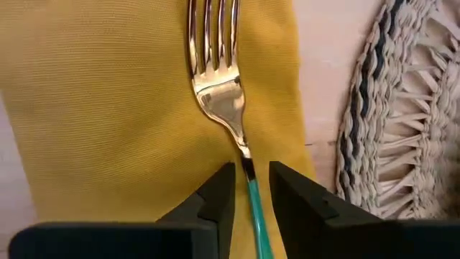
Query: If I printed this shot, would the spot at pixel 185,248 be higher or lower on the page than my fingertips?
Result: lower
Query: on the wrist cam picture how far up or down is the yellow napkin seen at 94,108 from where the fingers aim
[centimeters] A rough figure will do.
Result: up: 3
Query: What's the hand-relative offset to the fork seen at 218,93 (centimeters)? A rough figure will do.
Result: left: 2, up: 4 and forward: 1
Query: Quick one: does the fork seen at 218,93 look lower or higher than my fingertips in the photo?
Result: higher
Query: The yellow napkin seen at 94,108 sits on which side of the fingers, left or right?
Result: left
